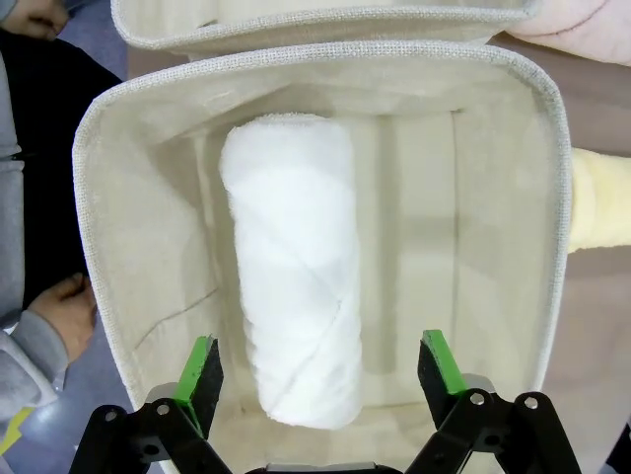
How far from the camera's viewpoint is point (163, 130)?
19.1 centimetres

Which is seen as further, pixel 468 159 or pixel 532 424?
pixel 468 159

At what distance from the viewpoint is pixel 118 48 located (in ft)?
3.373

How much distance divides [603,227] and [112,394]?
1.697m

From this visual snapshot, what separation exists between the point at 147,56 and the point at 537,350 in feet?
1.115

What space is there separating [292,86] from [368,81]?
1.46 inches

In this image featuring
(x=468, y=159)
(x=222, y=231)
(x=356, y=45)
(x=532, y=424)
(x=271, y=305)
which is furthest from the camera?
(x=222, y=231)

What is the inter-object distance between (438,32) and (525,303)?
5.86 inches

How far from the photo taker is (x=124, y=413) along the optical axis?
83 millimetres

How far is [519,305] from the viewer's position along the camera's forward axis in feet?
0.584

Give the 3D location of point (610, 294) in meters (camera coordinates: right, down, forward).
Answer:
(0.310, 0.055, 0.280)

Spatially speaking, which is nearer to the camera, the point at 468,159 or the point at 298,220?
the point at 298,220

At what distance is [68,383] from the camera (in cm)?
131.1

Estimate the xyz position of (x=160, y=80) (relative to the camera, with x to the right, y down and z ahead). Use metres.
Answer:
(-0.064, -0.066, 0.127)

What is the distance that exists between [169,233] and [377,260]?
0.155m

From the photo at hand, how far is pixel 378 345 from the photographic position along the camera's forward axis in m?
0.295

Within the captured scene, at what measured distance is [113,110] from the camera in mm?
136

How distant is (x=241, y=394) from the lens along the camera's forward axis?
0.312 meters

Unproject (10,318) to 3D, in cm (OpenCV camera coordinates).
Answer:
(-32.9, 8.2, 27.9)

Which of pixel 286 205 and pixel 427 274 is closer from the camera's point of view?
pixel 286 205

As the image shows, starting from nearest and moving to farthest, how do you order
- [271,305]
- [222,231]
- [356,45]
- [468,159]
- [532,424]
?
[532,424] → [356,45] → [271,305] → [468,159] → [222,231]

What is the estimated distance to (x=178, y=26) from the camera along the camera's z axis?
19.2 cm

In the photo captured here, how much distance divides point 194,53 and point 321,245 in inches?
4.94
